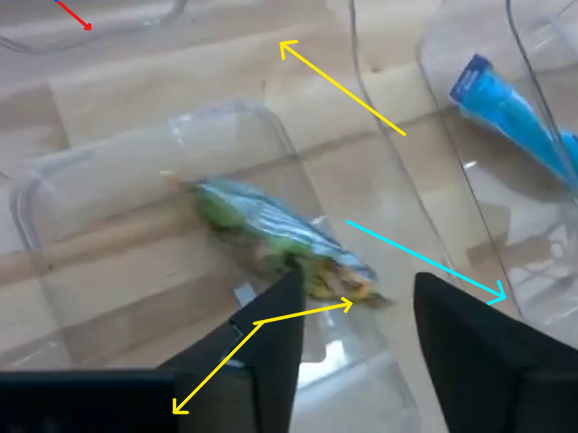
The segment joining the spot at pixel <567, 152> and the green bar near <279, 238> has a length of 194 millimetres.
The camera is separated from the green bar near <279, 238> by 206 millimetres.
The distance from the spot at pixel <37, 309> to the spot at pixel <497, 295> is 262 millimetres.
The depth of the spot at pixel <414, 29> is 274 millimetres.
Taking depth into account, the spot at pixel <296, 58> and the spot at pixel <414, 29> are 93 millimetres apart.
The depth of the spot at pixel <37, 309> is 201 millimetres.
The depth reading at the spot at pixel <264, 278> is 220 millimetres.
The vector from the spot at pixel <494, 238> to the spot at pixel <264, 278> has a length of 155 millimetres.
